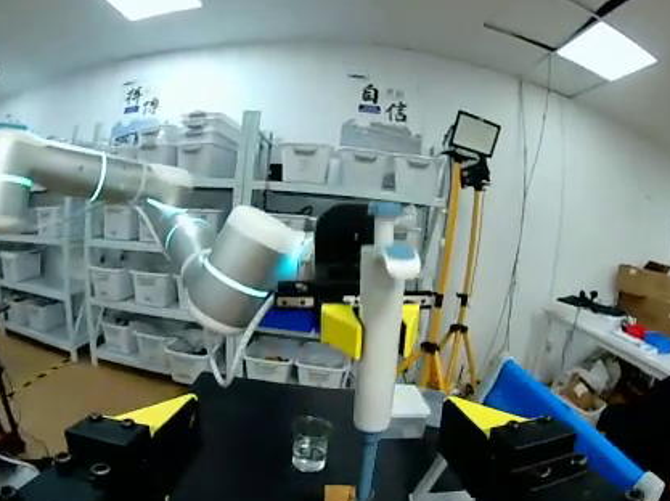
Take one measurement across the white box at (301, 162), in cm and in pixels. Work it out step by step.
True size ≈ 26.4 cm
Endpoints: (281, 162), (328, 162)
Apparent size = 328 - 281 = 47 px
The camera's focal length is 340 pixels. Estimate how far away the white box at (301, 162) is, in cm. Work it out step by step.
Depth = focal length * true size / apparent size = 340 * 26.4 / 47 = 191.0 cm
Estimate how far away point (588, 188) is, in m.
2.264
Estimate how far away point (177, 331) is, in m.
2.233
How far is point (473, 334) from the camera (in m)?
2.484
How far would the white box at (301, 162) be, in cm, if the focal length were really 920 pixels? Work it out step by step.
Depth = focal length * true size / apparent size = 920 * 26.4 / 47 = 516.8 cm
